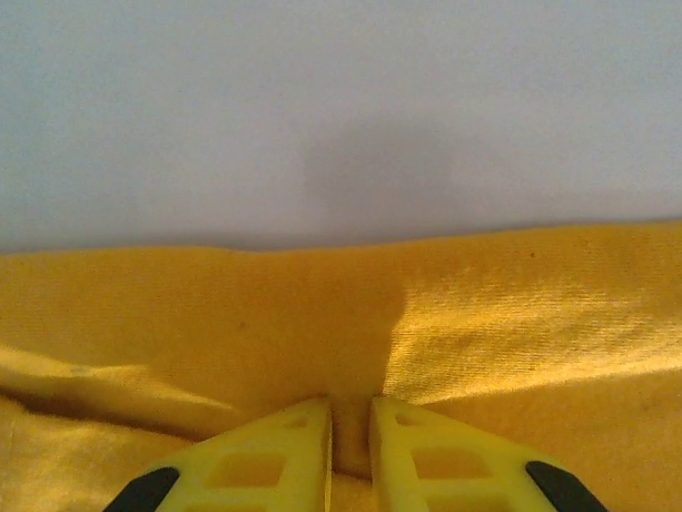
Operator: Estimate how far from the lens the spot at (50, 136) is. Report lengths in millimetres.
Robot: 86 millimetres
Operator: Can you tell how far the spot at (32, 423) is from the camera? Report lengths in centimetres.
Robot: 8.9 centimetres
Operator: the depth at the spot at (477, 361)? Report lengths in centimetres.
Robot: 8.6 centimetres
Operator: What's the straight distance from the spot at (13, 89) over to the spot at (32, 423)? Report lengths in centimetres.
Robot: 6.7 centimetres
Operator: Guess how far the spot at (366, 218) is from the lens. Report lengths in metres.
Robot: 0.085 metres
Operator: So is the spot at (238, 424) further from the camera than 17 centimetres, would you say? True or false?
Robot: False
